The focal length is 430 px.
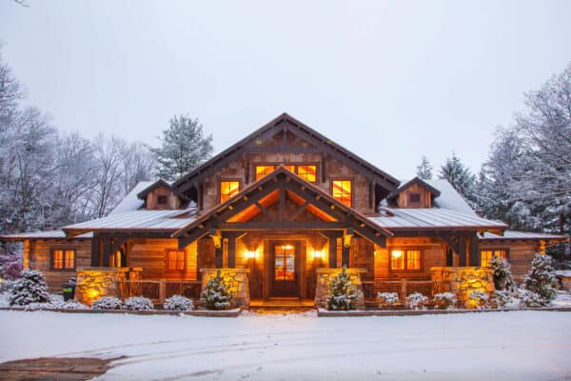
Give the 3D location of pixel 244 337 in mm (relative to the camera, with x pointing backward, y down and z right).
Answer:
(-10391, 3532, -995)

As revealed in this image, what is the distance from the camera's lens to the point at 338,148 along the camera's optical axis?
18.2m

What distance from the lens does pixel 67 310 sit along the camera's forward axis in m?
13.6

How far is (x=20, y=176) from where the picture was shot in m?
28.7

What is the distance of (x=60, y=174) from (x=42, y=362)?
2753cm

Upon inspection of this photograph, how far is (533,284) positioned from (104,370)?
13447 mm

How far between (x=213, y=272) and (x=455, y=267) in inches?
341

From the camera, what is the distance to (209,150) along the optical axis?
4178 cm

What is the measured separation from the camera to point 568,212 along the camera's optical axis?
29.6 metres

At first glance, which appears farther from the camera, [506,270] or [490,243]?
[490,243]

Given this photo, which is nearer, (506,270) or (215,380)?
(215,380)

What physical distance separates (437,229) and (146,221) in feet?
36.7

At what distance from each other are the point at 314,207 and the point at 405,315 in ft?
14.4

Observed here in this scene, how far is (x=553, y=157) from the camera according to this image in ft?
72.1

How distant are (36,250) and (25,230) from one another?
32.4 ft

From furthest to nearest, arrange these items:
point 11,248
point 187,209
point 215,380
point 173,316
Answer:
point 11,248 > point 187,209 > point 173,316 > point 215,380

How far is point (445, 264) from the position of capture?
17969mm

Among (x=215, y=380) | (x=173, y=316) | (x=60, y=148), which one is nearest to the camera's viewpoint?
(x=215, y=380)

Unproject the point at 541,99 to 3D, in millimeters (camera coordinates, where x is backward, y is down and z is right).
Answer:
(-22094, -4643, 13053)

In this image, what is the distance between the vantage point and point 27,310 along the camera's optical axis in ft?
45.4

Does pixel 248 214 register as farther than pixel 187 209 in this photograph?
No

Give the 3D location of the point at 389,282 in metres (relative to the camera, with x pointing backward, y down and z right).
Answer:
(-15.02, 3.19, 3.62)

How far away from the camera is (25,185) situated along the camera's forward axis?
29109mm
